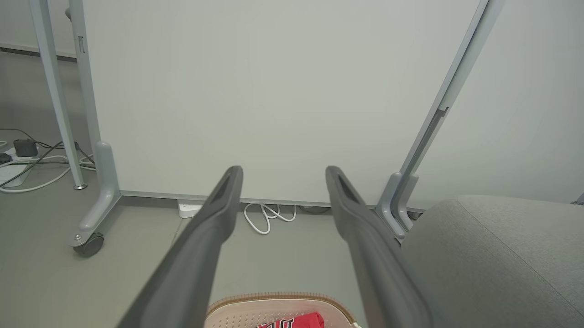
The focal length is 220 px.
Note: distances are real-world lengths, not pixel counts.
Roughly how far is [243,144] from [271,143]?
8.4cm

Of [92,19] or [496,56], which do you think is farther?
[496,56]

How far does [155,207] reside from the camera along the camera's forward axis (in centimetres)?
76.3

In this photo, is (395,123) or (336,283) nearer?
(336,283)

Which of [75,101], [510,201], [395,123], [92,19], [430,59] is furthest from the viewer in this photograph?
[75,101]

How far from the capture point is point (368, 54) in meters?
0.61

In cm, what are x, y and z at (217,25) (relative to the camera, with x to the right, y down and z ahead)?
(-17.6, -31.1, 52.3)

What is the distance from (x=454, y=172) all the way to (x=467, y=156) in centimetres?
7.9

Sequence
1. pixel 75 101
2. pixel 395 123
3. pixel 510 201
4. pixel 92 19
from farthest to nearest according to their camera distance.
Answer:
pixel 75 101 → pixel 395 123 → pixel 510 201 → pixel 92 19

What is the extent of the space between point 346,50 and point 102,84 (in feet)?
2.06

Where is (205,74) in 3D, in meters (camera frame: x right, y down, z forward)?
(-0.221, -0.212, 0.570)

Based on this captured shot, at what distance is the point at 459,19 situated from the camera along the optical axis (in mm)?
594

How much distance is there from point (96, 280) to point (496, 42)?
4.149ft

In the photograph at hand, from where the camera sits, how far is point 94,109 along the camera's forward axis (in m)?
0.57

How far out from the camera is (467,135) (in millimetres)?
796

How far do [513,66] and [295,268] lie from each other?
93.4 cm

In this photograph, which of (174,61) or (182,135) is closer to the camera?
(174,61)

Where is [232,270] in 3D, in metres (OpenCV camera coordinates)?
(-0.168, 0.319, 0.622)

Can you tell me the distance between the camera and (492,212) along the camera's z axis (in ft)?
1.60

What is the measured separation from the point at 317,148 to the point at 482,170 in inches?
28.33

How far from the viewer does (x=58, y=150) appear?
0.90 m

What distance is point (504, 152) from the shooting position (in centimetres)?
85.8

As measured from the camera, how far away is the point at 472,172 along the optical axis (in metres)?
0.89
